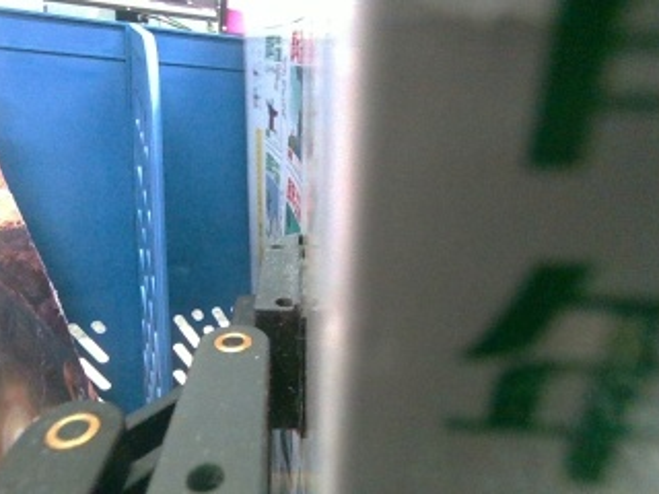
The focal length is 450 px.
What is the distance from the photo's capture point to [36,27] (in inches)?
5.90

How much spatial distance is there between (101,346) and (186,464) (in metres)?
0.195

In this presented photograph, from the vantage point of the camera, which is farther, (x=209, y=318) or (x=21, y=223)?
(x=209, y=318)

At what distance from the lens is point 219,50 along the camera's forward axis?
0.598 ft

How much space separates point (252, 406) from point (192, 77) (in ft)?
0.522

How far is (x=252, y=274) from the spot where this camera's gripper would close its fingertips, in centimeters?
13.0

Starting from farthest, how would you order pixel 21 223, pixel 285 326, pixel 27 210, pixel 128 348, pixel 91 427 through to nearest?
pixel 128 348, pixel 27 210, pixel 21 223, pixel 285 326, pixel 91 427

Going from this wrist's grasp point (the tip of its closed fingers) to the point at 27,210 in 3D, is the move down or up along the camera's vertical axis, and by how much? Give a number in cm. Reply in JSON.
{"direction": "up", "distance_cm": 2.1}

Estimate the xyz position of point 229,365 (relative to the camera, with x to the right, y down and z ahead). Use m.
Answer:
(-0.016, 0.019, 0.071)

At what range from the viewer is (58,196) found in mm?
177

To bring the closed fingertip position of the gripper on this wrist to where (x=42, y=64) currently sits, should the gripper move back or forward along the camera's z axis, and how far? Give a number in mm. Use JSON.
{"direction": "forward", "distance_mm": 42}

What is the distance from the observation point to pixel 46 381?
0.151 metres

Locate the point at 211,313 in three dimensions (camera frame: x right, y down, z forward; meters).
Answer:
(-0.065, 0.036, 0.238)

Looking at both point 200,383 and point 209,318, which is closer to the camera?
point 200,383

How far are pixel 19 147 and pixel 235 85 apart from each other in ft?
0.295

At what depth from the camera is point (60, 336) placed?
0.173 m

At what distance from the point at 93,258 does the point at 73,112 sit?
65 millimetres

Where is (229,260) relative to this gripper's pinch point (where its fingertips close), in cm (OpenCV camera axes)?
(-5.3, 0.1, 11.4)

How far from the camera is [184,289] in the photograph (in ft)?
0.734

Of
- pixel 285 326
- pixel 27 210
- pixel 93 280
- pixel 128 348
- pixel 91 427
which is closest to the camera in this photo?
pixel 91 427

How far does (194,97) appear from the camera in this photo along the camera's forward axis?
0.609 feet

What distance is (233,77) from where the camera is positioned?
189 mm

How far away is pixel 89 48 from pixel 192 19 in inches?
63.76

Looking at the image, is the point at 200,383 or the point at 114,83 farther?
the point at 114,83

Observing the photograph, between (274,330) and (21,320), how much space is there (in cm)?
11.1

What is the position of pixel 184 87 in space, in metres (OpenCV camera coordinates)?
(-0.061, -0.067, 0.182)

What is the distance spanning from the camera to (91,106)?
0.553 feet
